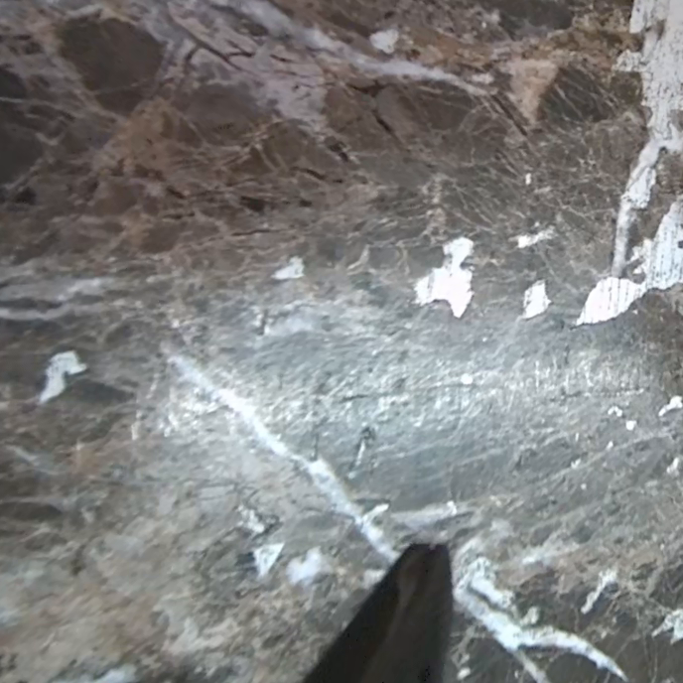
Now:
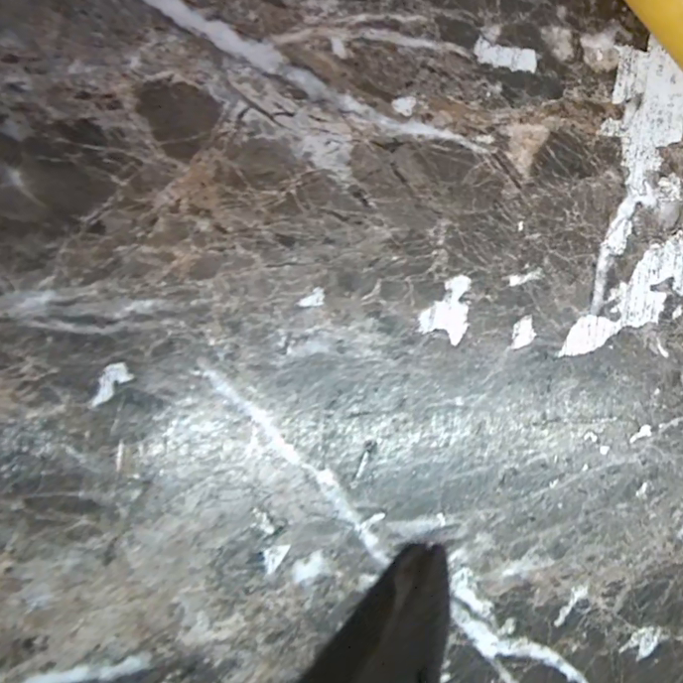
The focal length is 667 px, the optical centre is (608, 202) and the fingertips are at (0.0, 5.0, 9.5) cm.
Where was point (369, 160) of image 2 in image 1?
[347, 107]
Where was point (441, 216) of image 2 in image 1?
[435, 170]
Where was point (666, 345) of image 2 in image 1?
out of view
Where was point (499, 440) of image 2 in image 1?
[513, 419]
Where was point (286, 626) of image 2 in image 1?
[285, 629]
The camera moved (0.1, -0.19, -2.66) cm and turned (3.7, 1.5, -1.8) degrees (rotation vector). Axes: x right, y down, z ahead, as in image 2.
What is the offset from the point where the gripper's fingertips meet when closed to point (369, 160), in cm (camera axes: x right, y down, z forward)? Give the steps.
Match in image 1: (347, 107)
Lens distortion: small
Corrected for the turn = (347, 107) rotated by (-3.7, -1.5, 1.8) degrees = (331, 141)
Parallax in x = 331 - 369 = -38 px
Pixels from centre = 331 - 608 = -277 px
Depth = (focal length * move right - pixels from centre * move ahead) / parallax = (667 * 0.1 - (-277) * (-2.66)) / (-38) = (66.7 - 736.82) / (-38) = -670.12 / (-38) = 17.6 cm
Right of the camera = (x - centre x) * depth / focal length = (369 - 608) * 17.6 / 667 = -6.3 cm
Down from the camera = (y - centre y) * depth / focal length = (160 - 202) * 17.6 / 667 = -1.1 cm
From the fingertips = (right, down, depth) - fingertips = (-6.3, -1.1, 17.6) - (0.0, 5.0, 9.5) = (-6.3, -6.1, 8.1) cm
Between the fingers? no
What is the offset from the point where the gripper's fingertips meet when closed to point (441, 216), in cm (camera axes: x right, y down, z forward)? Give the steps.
Match in image 1: (435, 170)
Lens distortion: small
Corrected for the turn = (435, 170) rotated by (-3.7, -1.5, 1.8) degrees = (417, 207)
Parallax in x = 417 - 441 = -24 px
Pixels from centre = 417 - 608 = -191 px
Depth = (focal length * move right - pixels from centre * move ahead) / parallax = (667 * 0.1 - (-191) * (-2.66)) / (-24) = (66.7 - 508.06) / (-24) = -441.36 / (-24) = 18.4 cm
Right of the camera = (x - centre x) * depth / focal length = (441 - 608) * 18.4 / 667 = -4.6 cm
Down from the camera = (y - centre y) * depth / focal length = (216 - 202) * 18.4 / 667 = 0.4 cm
From the fingertips = (right, down, depth) - fingertips = (-4.6, 0.4, 18.4) - (0.0, 5.0, 9.5) = (-4.6, -4.6, 8.9) cm
Between the fingers? no
